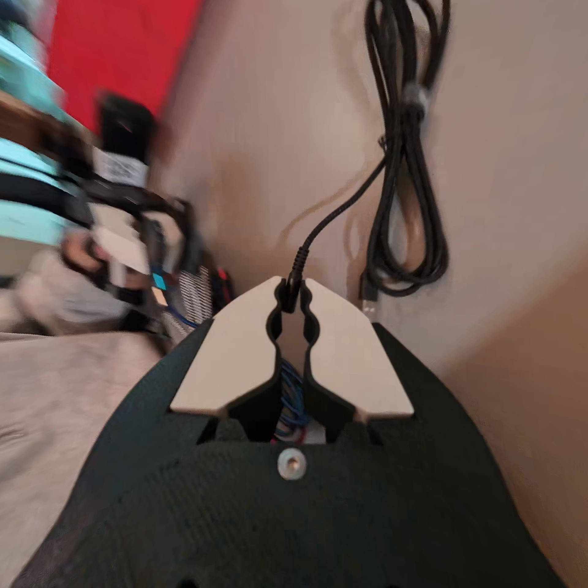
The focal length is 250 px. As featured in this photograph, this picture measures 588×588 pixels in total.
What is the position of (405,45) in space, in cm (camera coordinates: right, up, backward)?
(7.0, 15.5, -15.4)

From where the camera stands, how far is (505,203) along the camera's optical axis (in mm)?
128

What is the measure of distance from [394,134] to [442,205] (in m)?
0.05

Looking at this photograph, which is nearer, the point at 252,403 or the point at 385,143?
the point at 252,403

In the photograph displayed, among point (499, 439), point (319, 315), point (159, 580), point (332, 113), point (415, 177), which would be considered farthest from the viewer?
point (332, 113)

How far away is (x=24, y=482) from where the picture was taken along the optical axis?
0.21m

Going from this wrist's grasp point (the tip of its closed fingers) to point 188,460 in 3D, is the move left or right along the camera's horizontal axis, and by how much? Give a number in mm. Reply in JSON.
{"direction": "left", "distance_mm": 21}

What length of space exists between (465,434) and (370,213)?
0.14m

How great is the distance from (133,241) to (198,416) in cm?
18.6

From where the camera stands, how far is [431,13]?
15.0cm

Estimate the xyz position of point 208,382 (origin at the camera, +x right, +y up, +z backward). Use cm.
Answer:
(-2.5, -2.6, -7.2)

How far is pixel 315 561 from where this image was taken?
39 mm

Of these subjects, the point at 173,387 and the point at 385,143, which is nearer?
the point at 173,387

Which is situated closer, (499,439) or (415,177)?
(499,439)

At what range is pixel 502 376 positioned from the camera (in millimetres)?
122

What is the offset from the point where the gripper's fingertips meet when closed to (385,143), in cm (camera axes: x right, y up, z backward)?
(5.9, 9.0, -1.3)

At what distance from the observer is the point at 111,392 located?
0.900 feet

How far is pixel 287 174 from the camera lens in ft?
0.70

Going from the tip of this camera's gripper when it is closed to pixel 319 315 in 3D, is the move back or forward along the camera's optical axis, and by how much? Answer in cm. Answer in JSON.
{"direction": "back", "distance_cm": 4.6}

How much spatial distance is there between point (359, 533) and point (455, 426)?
0.118 ft

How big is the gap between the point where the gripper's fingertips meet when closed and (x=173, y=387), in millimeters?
90

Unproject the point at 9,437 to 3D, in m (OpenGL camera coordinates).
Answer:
(-0.258, -0.130, -0.224)

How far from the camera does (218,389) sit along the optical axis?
0.228ft

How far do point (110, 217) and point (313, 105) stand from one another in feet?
0.65

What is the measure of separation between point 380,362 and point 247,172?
0.23m

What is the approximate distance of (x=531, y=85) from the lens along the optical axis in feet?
0.41

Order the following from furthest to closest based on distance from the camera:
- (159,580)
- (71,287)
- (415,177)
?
(71,287) > (415,177) > (159,580)
